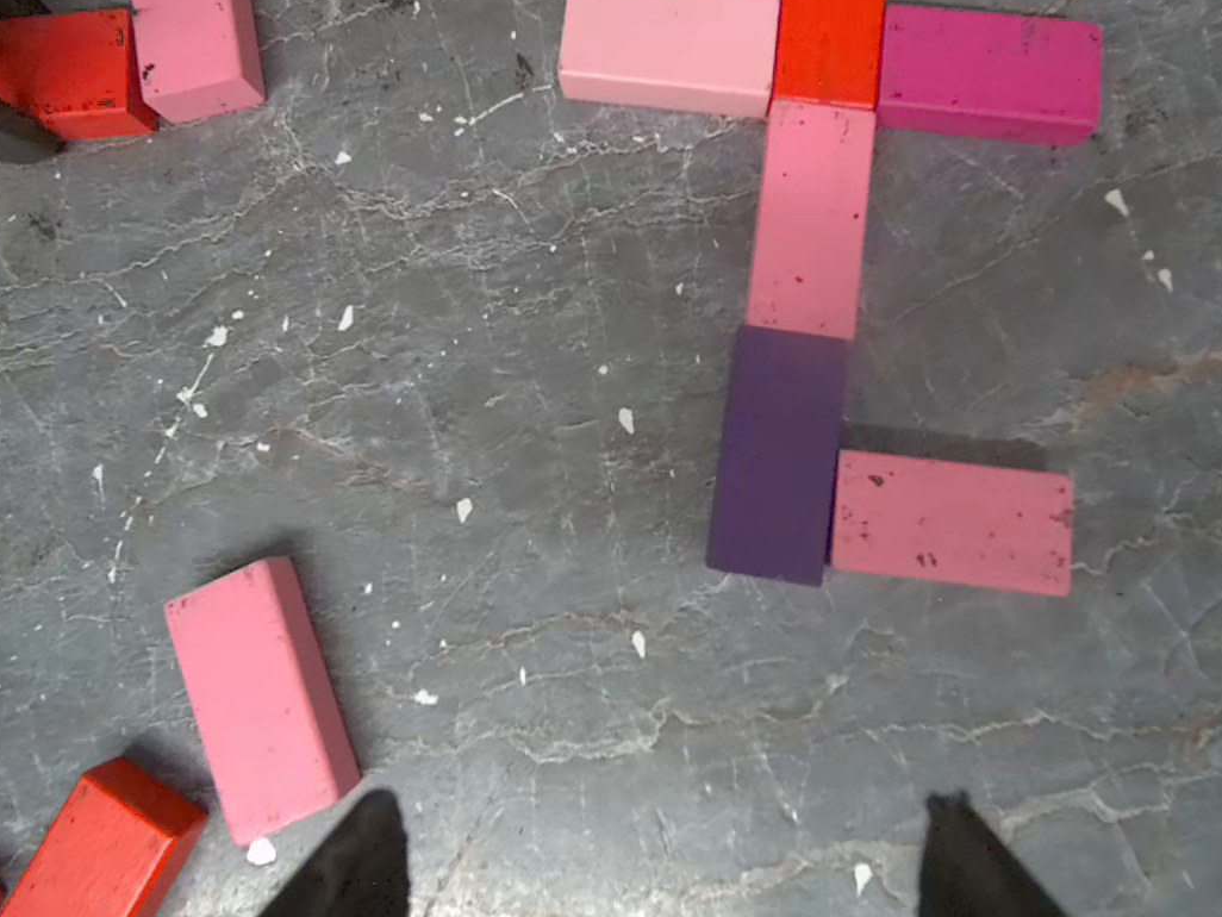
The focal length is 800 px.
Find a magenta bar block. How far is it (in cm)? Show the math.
Location: (991, 74)
Edges: (883, 66), (1100, 86)
Apparent span = sqrt((1100 - 883)^2 + (86 - 66)^2) = 218 px
Real span: about 6.0 cm
Distance = focal length * real span / apparent span = 800 * 6.0 / 218 = 22.0 cm
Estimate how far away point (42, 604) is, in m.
0.22
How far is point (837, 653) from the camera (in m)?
0.22
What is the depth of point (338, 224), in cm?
23.4
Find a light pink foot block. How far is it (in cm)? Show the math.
Location: (952, 521)
Edges: (835, 510), (1072, 537)
Apparent span = sqrt((1072 - 835)^2 + (537 - 510)^2) = 239 px
Real span: about 6.1 cm
Distance = focal length * real span / apparent span = 800 * 6.1 / 239 = 20.4 cm
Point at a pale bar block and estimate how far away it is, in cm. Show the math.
Location: (669, 44)
Edges: (562, 35), (774, 56)
Apparent span = sqrt((774 - 562)^2 + (56 - 35)^2) = 213 px
Real span: about 6.0 cm
Distance = focal length * real span / apparent span = 800 * 6.0 / 213 = 22.5 cm
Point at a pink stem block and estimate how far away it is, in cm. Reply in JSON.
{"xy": [809, 223], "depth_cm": 21.5}
